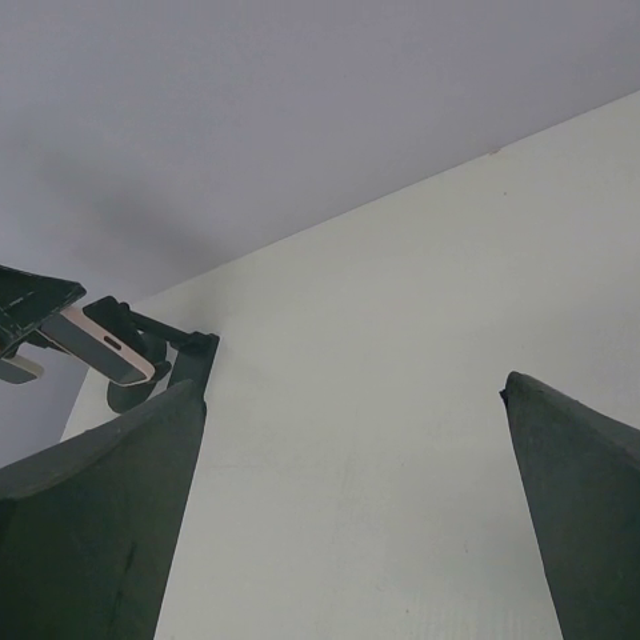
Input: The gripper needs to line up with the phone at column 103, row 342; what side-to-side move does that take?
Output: My estimate is 24.1cm to the left.
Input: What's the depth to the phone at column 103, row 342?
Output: Roughly 48.7cm from the viewpoint.
